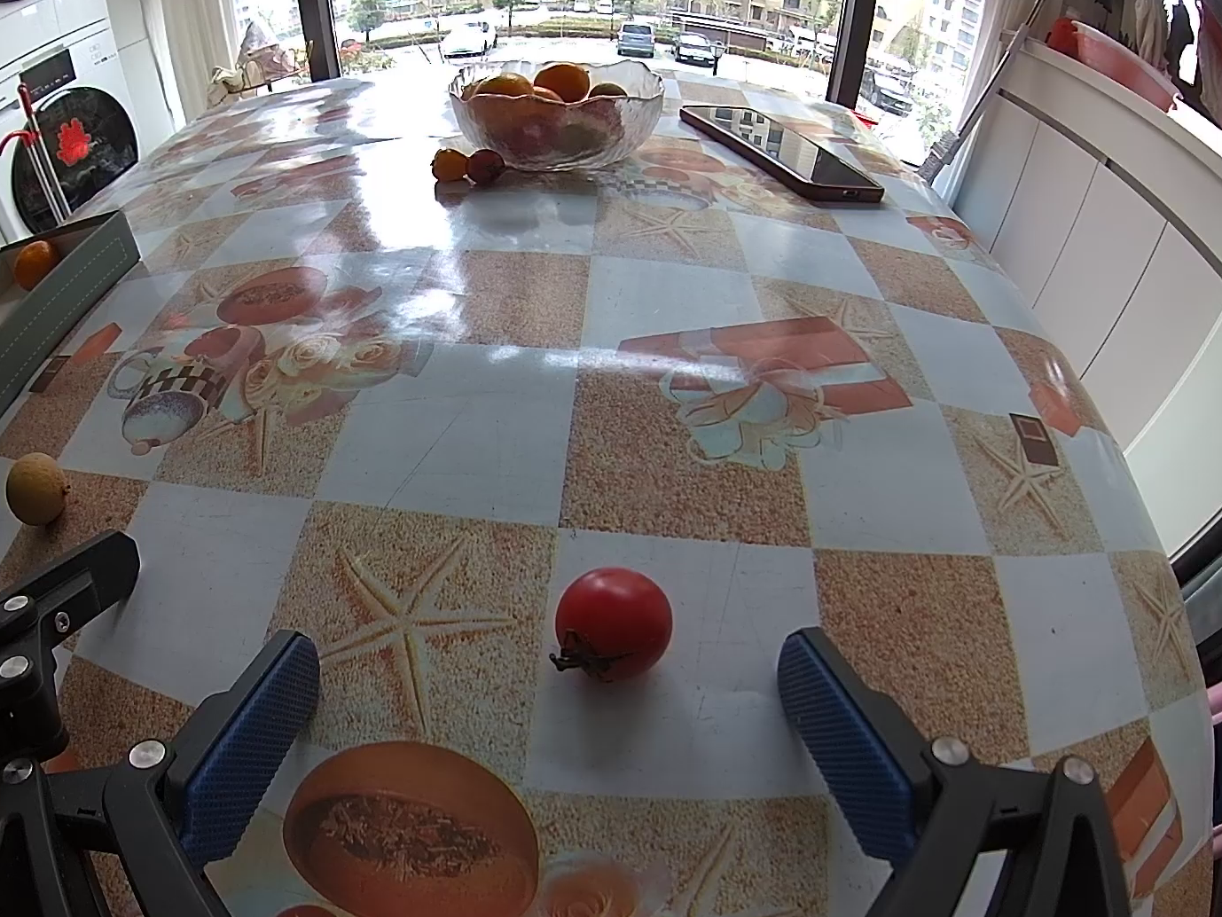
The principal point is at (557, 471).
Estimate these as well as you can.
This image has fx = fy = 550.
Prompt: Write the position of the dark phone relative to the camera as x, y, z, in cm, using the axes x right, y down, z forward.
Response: [15.9, -20.1, 27.2]

